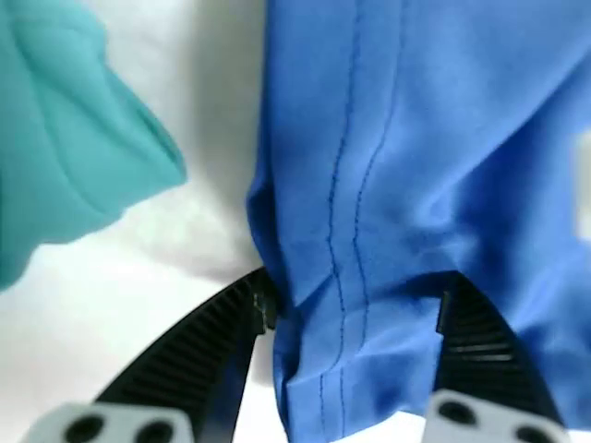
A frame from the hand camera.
| pixel [311, 334] camera distance | 12.3 centimeters |
| distance camera to pixel [355, 60] | 8.6 centimeters |
| nearer of pixel [483, 406] and pixel [392, 376] | pixel [483, 406] |
| spatial distance pixel [392, 376] to pixel [222, 308] | 7.3 centimeters |
| pixel [159, 377] distance to camera | 8.6 centimeters |
| real distance pixel [355, 220] to pixel [311, 334] | 3.9 centimeters |
| d(pixel [483, 406], pixel [159, 377]) | 6.2 centimeters |
